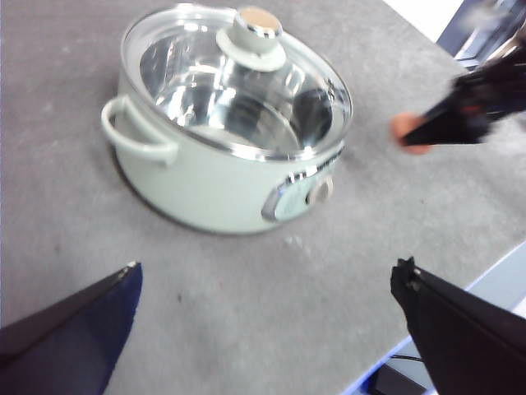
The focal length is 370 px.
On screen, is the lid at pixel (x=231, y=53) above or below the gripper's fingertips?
The lid at pixel (x=231, y=53) appears above the gripper's fingertips in the image.
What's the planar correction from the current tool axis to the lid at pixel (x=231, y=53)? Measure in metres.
Move the gripper 0.035 metres to the left and 0.076 metres up.
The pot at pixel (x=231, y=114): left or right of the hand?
I'm going with left.
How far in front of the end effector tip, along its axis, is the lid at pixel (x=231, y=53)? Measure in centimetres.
Close to 25.6 centimetres.
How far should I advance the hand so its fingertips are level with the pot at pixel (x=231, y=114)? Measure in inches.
The pot at pixel (x=231, y=114) is 14.2 inches ahead.
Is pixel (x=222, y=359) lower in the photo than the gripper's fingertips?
Yes.
